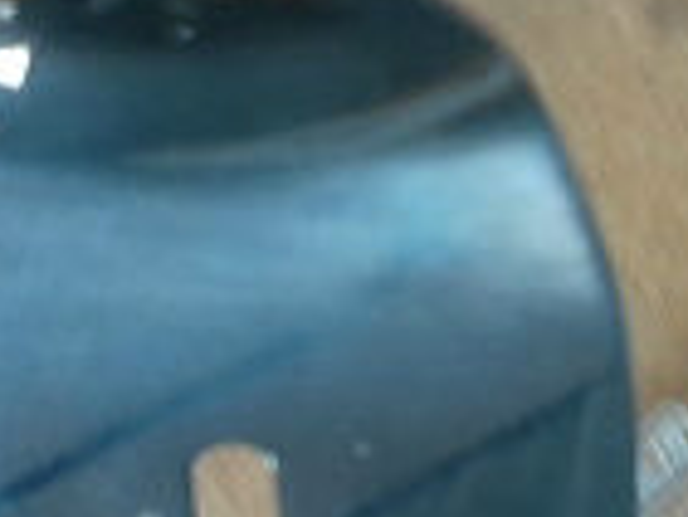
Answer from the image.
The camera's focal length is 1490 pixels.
Depth of the spot at x=514, y=17 from the viewer?
A: 16 cm
B: 63 cm
C: 128 cm
D: 31 cm
D
Between the spot at x=675, y=373 and the spot at x=256, y=490, how far is it?
A: 35 cm
B: 10 cm
C: 19 cm
D: 65 cm
B
Work out how far the spot at x=597, y=12 is from the camera's viewpoint.
A: 32 cm
B: 18 cm
A
Along the viewing direction, how far away is the spot at x=256, y=490?
A: 34 cm
B: 21 cm
C: 95 cm
D: 57 cm
A
the depth at the spot at x=685, y=343?
A: 35 cm
B: 57 cm
A
Where along the depth axis is the spot at x=675, y=373, counting from the camera?
A: 35 cm
B: 64 cm
A
